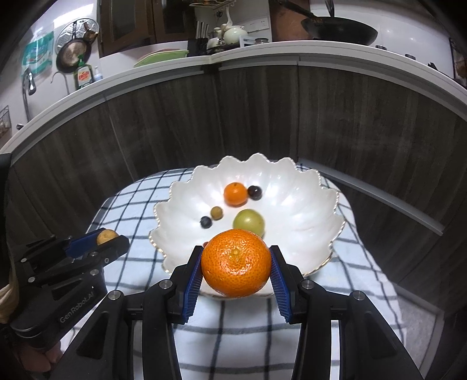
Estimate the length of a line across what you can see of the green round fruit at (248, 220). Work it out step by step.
Actual size ≈ 4.3 cm
Edge pixels: (235, 216), (264, 225)
Apparent size = √((264 − 235)² + (225 − 216)²) = 30 px
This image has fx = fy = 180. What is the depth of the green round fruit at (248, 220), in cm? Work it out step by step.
Depth = focal length × actual size ÷ apparent size = 180 × 4.3 ÷ 30 = 25.8 cm
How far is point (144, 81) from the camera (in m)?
0.445
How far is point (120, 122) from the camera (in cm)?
45.7
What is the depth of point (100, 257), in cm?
10.1
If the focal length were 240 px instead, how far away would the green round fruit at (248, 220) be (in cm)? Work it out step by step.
Depth = focal length × actual size ÷ apparent size = 240 × 4.3 ÷ 30 = 34.4 cm
